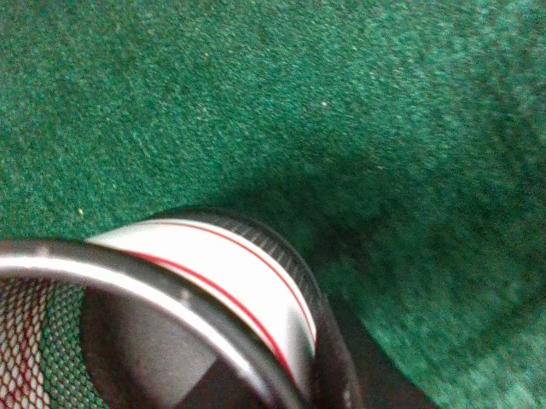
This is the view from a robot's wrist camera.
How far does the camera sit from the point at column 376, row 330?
approx. 235 mm
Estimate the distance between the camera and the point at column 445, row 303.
approx. 234 mm
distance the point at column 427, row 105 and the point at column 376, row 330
approx. 103 mm
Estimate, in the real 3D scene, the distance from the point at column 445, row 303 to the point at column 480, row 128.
approx. 79 mm
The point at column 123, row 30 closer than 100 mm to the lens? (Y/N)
N
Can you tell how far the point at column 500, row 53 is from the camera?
approx. 226 mm
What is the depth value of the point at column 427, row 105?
approx. 227 mm
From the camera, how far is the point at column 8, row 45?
approx. 223 mm
